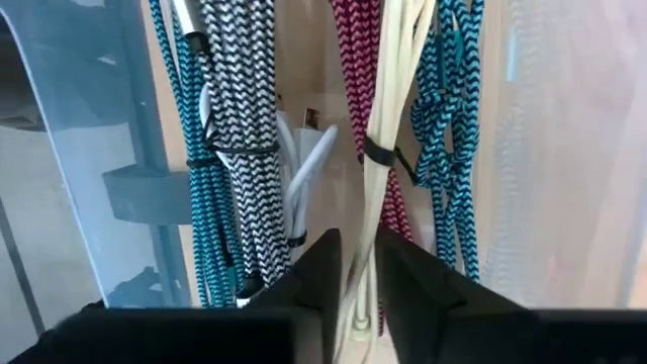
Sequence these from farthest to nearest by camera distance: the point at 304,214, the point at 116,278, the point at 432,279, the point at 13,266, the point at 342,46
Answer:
the point at 13,266
the point at 116,278
the point at 304,214
the point at 342,46
the point at 432,279

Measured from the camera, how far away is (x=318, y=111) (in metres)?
0.130

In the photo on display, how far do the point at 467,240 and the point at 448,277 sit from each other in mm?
39

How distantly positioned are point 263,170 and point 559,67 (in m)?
0.104

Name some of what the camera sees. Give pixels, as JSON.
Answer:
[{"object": "white cable", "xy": [382, 131]}]

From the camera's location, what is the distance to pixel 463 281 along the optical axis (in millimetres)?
67

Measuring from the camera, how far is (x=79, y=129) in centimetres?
14.9

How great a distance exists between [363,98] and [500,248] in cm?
8.5

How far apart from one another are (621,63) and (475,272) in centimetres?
8.1

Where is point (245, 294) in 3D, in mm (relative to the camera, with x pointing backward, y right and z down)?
(-113, -27, 38)

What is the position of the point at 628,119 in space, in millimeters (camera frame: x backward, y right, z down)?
(-107, 100, -21)

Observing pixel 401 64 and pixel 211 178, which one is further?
pixel 211 178

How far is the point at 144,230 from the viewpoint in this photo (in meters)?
0.166

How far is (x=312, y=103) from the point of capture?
0.129 meters

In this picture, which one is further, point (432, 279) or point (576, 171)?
point (576, 171)

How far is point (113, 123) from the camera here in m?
0.152

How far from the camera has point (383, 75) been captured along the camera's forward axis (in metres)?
0.087

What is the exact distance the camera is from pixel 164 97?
0.148 m
